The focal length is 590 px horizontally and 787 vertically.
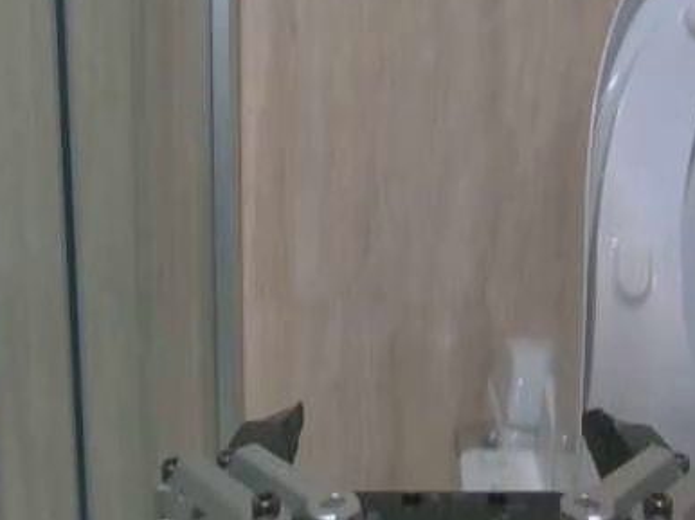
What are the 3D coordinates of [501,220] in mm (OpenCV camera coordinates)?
(233, -46, 864)

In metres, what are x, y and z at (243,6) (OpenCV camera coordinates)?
(-0.145, -0.272, 0.850)

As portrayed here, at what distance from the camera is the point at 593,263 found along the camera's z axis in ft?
1.663

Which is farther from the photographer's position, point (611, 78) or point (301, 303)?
point (301, 303)

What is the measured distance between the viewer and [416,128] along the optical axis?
2.799 ft

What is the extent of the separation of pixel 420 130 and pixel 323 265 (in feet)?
0.690

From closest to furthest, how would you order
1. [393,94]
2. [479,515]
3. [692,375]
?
[479,515] → [692,375] → [393,94]

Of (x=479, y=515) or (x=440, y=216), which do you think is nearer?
(x=479, y=515)

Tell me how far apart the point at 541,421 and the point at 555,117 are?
13.90 inches

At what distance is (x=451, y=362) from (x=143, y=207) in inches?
18.37

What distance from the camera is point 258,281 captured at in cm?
91.0

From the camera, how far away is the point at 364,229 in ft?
2.893

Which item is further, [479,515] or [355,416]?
[355,416]

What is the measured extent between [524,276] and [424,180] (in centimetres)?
19.1

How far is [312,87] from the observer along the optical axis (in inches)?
33.80

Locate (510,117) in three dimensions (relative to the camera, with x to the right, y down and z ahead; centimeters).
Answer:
(24.0, -15.8, 83.8)

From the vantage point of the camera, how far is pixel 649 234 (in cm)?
50.4

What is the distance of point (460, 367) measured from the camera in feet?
2.941

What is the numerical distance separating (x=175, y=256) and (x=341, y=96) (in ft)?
0.928

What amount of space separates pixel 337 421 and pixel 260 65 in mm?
417

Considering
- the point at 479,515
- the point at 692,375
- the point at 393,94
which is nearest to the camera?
the point at 479,515

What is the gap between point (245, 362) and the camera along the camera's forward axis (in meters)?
0.929

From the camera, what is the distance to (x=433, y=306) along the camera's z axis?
88.8 centimetres
